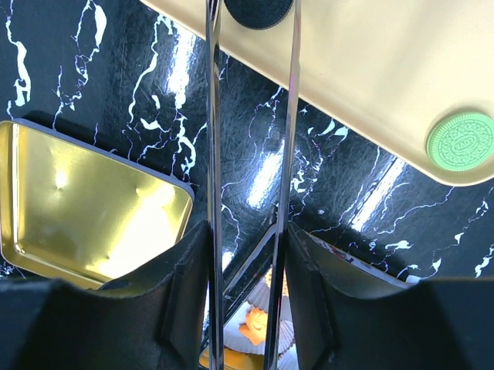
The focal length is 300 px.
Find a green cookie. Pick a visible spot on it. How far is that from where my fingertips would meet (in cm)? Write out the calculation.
Where the fingertips would meet: pixel (246, 227), depth ≈ 14.9 cm
Green cookie: pixel (461, 139), depth ≈ 21.5 cm
Forward = object depth - fingertip depth = 21.5 - 14.9 = 6.6 cm
Right of the fingertips ≈ 15.3 cm
Down from the fingertips ≈ -5.5 cm
Straight-line distance = √(forward² + right² + down²) = √(6.6² + 15.3² + (-5.5)²) = 17.5 cm
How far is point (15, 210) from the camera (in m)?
0.302
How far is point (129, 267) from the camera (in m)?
0.325
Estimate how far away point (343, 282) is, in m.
0.075
